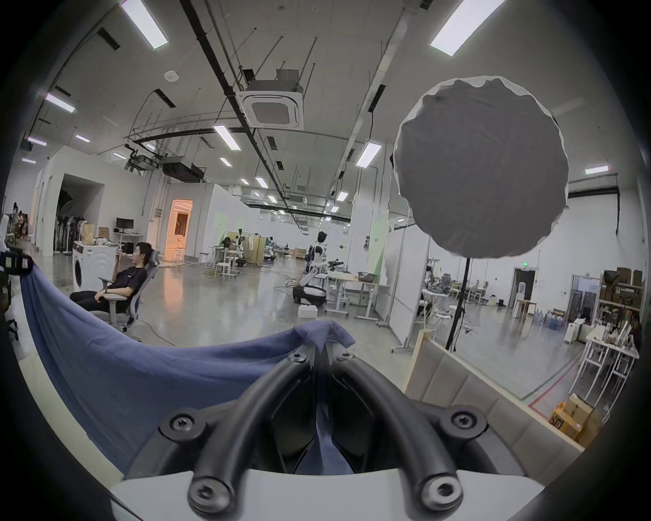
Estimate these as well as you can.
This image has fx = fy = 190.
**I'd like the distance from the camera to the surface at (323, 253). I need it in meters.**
3.902m

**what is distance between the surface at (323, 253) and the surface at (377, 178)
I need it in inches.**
141.2in

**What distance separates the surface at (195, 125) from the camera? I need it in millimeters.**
3872mm

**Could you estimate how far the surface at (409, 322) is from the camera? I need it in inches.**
93.5in

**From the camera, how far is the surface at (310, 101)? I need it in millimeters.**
3838mm

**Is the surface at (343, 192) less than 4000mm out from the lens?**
no

